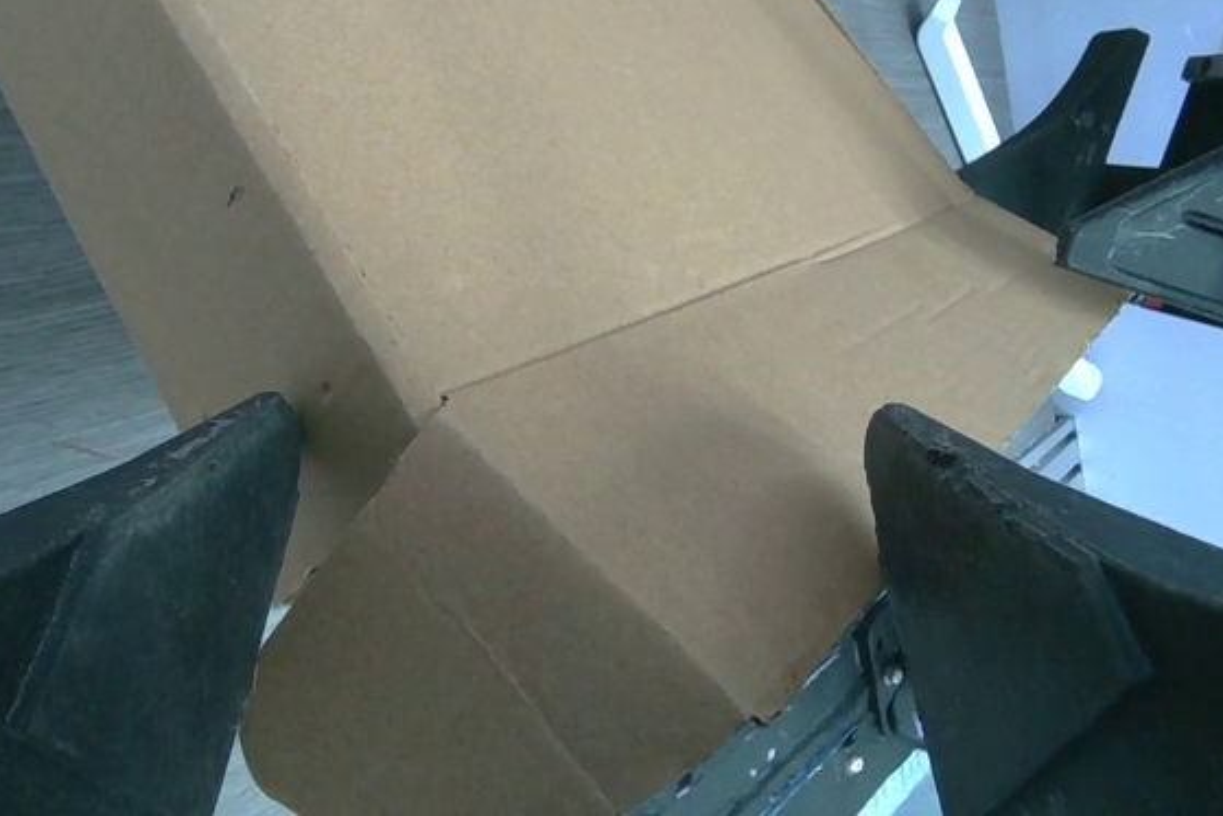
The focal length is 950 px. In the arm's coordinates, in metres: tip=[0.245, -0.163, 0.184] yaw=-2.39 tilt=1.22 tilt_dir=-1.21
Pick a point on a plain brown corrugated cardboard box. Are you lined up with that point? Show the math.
Plain brown corrugated cardboard box: at (502, 180)
Where the gripper would land if it went straight down: (579, 410)
Offset right in the image ≈ -0.001 m
Offset up in the image ≈ 0.041 m
Image right, in the arm's axes = (cos(yaw), sin(yaw)) = (cos(-2.39), sin(-2.39)) = (-0.731, -0.683)
Image up, in the arm's axes = (-sin(yaw), cos(yaw)) = (0.683, -0.731)
Move = offset right × image right + offset up × image up = -0.001 × (-0.731, -0.683) + 0.041 × (0.683, -0.731) = (0.029, -0.029) m
New position = tip + move = (0.245, -0.163) + (0.029, -0.029) = (0.274, -0.192) m
Length of the move = √(0.029² + (-0.029)²) = 0.041 m
Lined up (within 0.02 m)? 0.041 ≥ 0.02, so no
